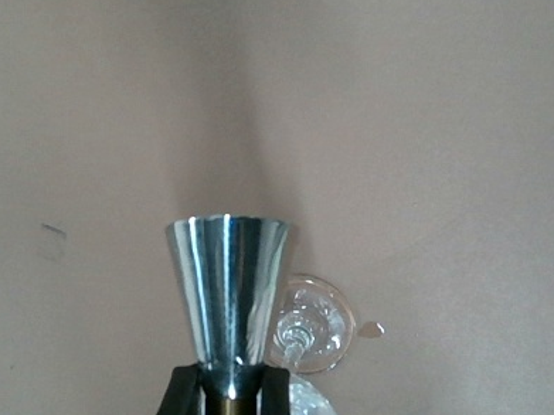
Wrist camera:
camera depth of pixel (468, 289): 33.6 cm
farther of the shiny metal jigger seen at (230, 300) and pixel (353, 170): pixel (353, 170)
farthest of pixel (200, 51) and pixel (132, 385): pixel (132, 385)
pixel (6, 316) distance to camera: 40.2 cm
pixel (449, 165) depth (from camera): 32.2 cm
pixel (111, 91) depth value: 34.9 cm
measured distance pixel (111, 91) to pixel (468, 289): 25.5 cm
